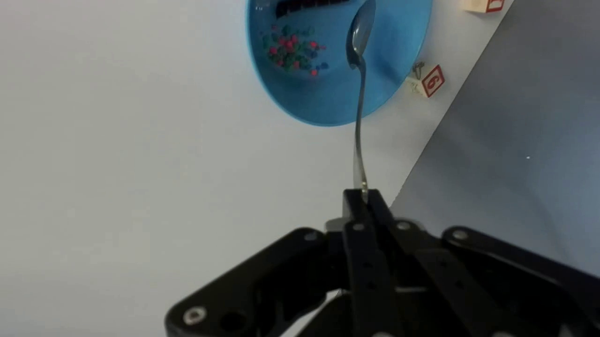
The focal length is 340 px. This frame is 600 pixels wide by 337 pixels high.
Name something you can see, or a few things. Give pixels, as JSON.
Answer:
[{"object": "spoon", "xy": [361, 91]}]

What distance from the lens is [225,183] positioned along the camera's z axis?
36.8 cm

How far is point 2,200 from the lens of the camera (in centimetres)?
27.2

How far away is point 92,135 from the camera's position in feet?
0.93

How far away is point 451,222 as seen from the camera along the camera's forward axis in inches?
17.84

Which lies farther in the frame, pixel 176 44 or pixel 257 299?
pixel 176 44

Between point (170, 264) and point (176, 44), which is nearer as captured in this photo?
point (176, 44)

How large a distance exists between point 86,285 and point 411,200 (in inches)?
16.27

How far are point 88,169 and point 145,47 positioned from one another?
11.5 centimetres

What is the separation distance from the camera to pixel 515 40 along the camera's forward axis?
0.44m

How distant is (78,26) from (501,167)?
45.1cm

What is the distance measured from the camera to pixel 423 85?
0.40 m

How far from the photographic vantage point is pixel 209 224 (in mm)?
384

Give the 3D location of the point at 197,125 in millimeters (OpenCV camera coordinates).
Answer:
(-99, -42, 323)

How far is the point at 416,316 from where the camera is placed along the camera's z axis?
86mm

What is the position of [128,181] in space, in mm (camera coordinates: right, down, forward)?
(-159, 11, 315)

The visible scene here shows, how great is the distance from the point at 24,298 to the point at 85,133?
0.575ft

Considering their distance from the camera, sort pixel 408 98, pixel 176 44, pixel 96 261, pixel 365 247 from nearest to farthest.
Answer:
pixel 365 247
pixel 176 44
pixel 96 261
pixel 408 98
